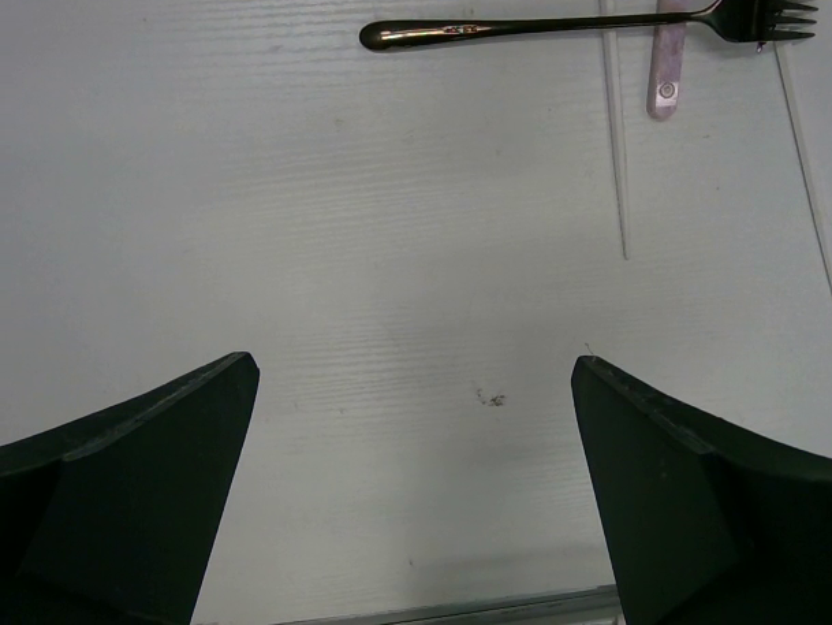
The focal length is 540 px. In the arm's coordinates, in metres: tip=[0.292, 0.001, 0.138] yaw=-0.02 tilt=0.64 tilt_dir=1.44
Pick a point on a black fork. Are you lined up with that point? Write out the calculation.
Black fork: pixel (588, 26)
Going straight down, the gripper lands at: (402, 280)
Gap right in the picture ≈ 0.084 m
Gap up in the picture ≈ 0.116 m
Picture right, in the arm's axes = (cos(yaw), sin(yaw)) = (cos(-0.02), sin(-0.02)) = (1.000, -0.020)
Picture up, in the arm's axes = (-sin(yaw), cos(yaw)) = (0.020, 1.000)
Move = gap right × picture right + gap up × picture up = 0.084 × (1.000, -0.020) + 0.116 × (0.020, 1.000) = (0.086, 0.114) m
Target = tip + move = (0.292, 0.001) + (0.086, 0.114) = (0.378, 0.115) m
Distance to move = √(0.086² + 0.114²) = 0.143 m
Lined up (within 0.02 m)? 0.143 ≥ 0.02, so no
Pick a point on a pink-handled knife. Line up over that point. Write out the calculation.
Pink-handled knife: pixel (667, 51)
Going straight down, the gripper lands at: (402, 280)
Gap right in the picture ≈ 0.122 m
Gap up in the picture ≈ 0.107 m
Picture right, in the arm's axes = (cos(yaw), sin(yaw)) = (cos(-0.02), sin(-0.02)) = (1.000, -0.020)
Picture up, in the arm's axes = (-sin(yaw), cos(yaw)) = (0.020, 1.000)
Move = gap right × picture right + gap up × picture up = 0.122 × (1.000, -0.020) + 0.107 × (0.020, 1.000) = (0.124, 0.105) m
Target = tip + move = (0.292, 0.001) + (0.124, 0.105) = (0.416, 0.106) m
Distance to move = √(0.124² + 0.105²) = 0.162 m
Lined up before moving (within 0.02 m)? 0.162 ≥ 0.02, so no
